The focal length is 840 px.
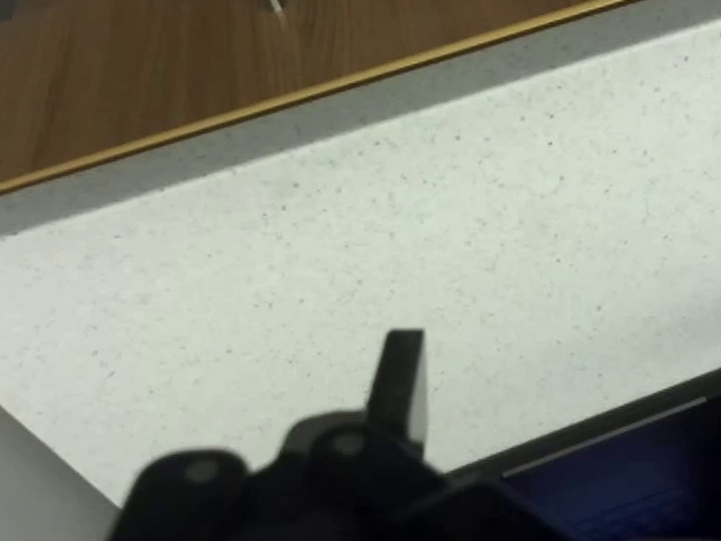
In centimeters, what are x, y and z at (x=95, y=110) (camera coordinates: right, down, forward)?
(-11.7, -7.2, 39.8)

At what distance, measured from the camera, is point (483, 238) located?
38.0cm

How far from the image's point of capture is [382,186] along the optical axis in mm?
353

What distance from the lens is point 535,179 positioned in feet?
1.176

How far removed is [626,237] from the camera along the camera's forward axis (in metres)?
0.390

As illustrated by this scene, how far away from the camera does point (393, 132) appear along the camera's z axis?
0.334 meters

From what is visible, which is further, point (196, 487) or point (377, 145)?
point (377, 145)

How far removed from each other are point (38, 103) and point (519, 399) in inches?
11.38

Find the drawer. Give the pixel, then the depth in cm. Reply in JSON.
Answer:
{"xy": [124, 66], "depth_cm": 41.9}

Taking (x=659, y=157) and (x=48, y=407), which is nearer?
(x=659, y=157)

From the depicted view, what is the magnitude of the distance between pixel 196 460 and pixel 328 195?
246 mm

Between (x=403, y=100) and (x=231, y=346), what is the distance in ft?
0.493

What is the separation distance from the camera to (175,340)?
40.5cm

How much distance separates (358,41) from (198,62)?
0.079 m

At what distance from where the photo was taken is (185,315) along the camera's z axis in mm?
394

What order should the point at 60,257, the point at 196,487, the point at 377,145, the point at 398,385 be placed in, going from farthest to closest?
1. the point at 60,257
2. the point at 377,145
3. the point at 398,385
4. the point at 196,487

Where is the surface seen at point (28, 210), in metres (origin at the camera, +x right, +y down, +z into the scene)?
(-0.131, -0.024, 0.361)

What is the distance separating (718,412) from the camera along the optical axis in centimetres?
48.2
